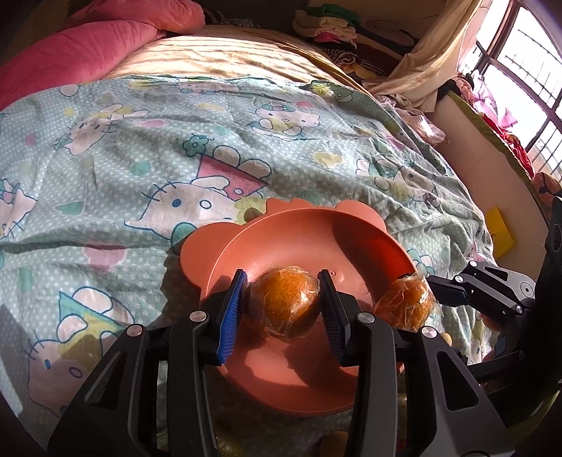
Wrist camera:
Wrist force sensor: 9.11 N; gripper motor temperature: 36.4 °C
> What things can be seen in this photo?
Bowl, wrapped round items, patterned sheet, pillows, folded clothes, window, gripper
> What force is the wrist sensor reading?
The wrist force sensor reads 9.11 N.
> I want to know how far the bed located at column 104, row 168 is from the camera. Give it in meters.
0.131 metres
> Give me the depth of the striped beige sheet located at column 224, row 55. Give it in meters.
0.410 metres
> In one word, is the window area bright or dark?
Bright
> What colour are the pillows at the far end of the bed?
The pillows are a pinkish red.
